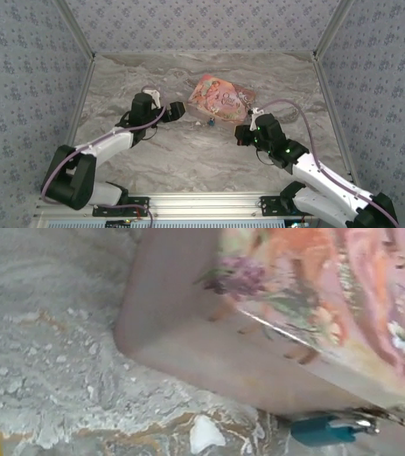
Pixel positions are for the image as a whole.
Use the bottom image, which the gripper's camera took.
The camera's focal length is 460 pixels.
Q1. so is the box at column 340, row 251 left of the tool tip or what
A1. no

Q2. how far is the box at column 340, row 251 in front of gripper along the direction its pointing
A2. ~12 cm

